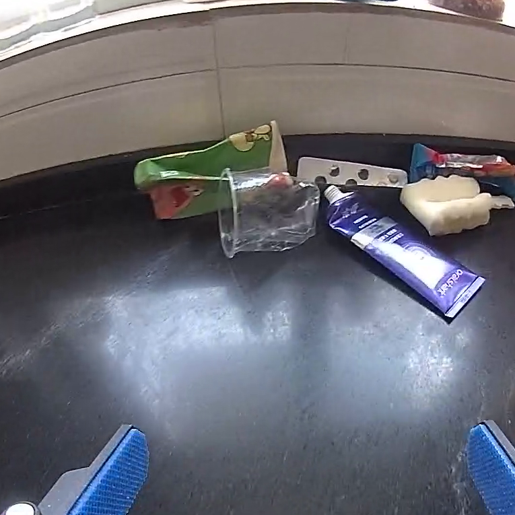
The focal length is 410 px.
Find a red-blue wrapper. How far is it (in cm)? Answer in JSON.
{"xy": [470, 168], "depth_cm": 35.2}
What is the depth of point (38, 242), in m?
0.34
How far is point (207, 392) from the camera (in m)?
0.25
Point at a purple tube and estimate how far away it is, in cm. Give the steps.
Location: (396, 242)
Endpoints: (326, 198), (469, 302)
Apparent size = sqrt((469 - 326)**2 + (302 - 198)**2) = 177 px
Real size ~ 14.3 cm
Depth = focal length * real size / apparent size = 410 * 14.3 / 177 = 33.1 cm
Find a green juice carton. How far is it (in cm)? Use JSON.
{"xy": [208, 175], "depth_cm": 33.5}
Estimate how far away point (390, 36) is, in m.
0.30
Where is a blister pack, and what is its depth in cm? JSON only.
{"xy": [353, 172], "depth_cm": 38.5}
